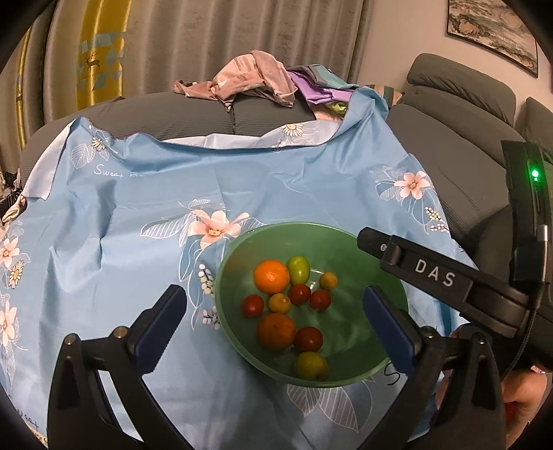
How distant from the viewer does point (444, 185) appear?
0.506 metres

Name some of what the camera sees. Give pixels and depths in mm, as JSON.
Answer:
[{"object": "green bowl", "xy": [242, 249], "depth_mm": 243}]

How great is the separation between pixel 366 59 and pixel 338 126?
3.294 ft

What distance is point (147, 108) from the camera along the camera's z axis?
45.2cm

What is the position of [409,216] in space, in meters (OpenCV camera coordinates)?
(0.347, -0.028, 0.480)

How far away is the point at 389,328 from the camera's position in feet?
0.254

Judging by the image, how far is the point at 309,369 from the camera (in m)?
0.166

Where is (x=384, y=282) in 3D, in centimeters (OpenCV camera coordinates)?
(13.5, 7.0, 23.6)

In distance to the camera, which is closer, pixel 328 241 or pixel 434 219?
pixel 328 241

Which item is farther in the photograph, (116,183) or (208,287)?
(116,183)

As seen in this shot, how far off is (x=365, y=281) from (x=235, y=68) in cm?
66.5

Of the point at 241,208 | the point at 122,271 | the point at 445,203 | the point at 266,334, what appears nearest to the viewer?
the point at 266,334

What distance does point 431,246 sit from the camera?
1.242ft

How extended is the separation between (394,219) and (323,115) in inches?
16.58

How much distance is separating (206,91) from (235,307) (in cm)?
60.8

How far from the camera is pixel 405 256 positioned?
9.4cm

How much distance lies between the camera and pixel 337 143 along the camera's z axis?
0.613m

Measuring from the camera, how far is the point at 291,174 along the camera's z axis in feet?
1.676
